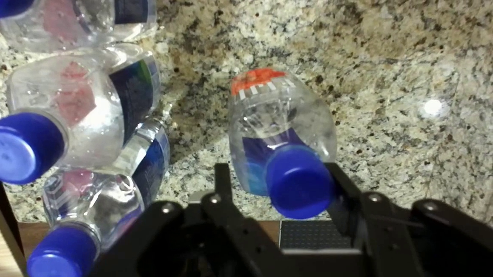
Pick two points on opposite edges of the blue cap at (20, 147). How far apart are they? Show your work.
Real size ≈ 2.9 cm
Edges: (1, 119), (39, 176)
Apparent size = √((39 − 1)² + (176 − 119)²) = 69 px
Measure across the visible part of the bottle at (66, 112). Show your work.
Real size ≈ 6.4 cm
Edges: (54, 57), (79, 166)
Apparent size = √((79 − 54)² + (166 − 57)²) = 112 px
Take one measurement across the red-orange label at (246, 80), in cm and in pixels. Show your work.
Real size ≈ 4.0 cm
Edges: (231, 87), (275, 70)
Apparent size = √((275 − 231)² + (87 − 70)²) = 47 px
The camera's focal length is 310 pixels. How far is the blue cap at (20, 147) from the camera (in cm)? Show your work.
Distance from the camera = focal length × real size ÷ apparent size = 310 × 2.9 ÷ 69 = 13.0 cm
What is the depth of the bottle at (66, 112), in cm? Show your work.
Distance from the camera = focal length × real size ÷ apparent size = 310 × 6.4 ÷ 112 = 17.7 cm
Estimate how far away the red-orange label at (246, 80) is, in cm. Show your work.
Distance from the camera = focal length × real size ÷ apparent size = 310 × 4.0 ÷ 47 = 26.4 cm
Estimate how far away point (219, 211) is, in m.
0.12
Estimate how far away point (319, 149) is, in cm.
16.7
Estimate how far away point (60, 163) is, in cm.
16.4
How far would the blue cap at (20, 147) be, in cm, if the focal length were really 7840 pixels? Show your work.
Distance from the camera = focal length × real size ÷ apparent size = 7840 × 2.9 ÷ 69 = 329.5 cm
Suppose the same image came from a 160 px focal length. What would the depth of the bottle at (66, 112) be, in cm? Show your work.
Distance from the camera = focal length × real size ÷ apparent size = 160 × 6.4 ÷ 112 = 9.1 cm
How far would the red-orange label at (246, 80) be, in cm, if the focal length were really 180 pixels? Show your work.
Distance from the camera = focal length × real size ÷ apparent size = 180 × 4.0 ÷ 47 = 15.3 cm
